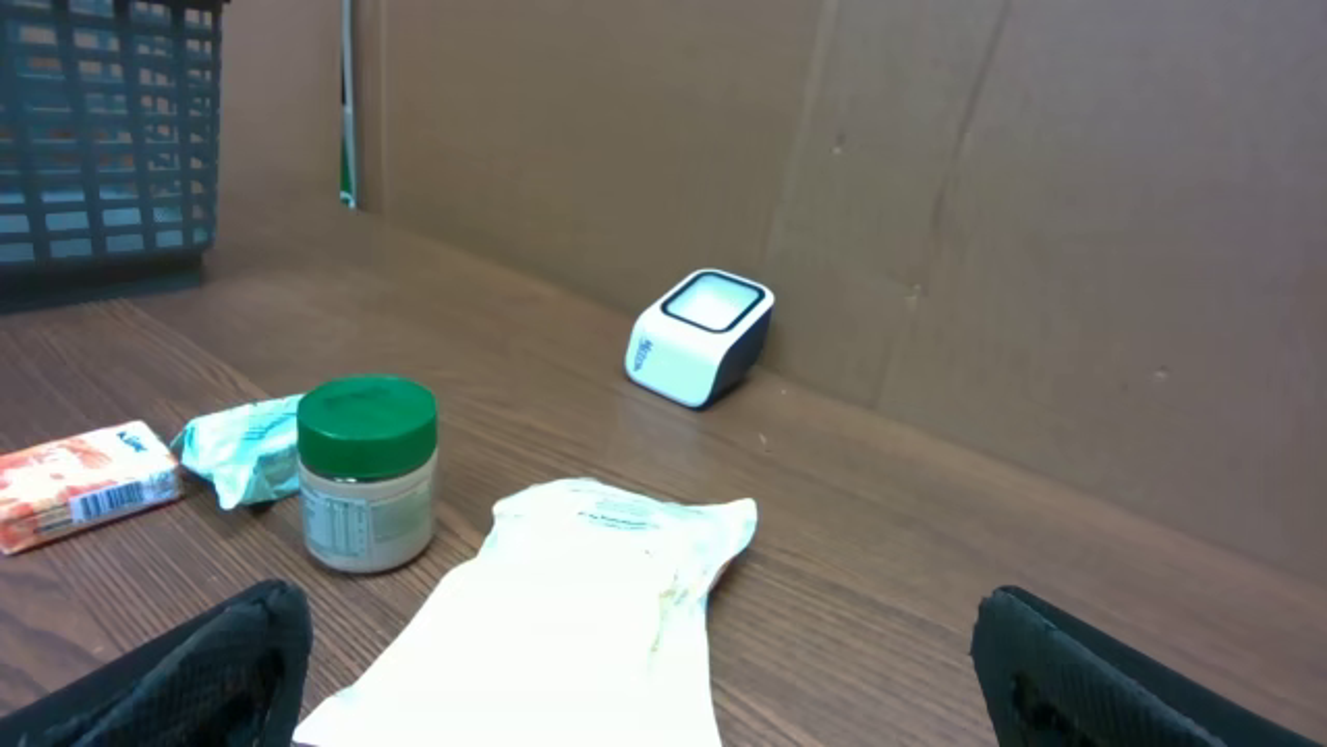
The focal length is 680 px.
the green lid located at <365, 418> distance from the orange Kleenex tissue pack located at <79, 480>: 15 centimeters.
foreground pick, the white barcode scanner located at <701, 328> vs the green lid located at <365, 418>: The green lid.
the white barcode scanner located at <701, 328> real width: 11 centimeters.
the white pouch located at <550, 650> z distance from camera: 29 centimeters.
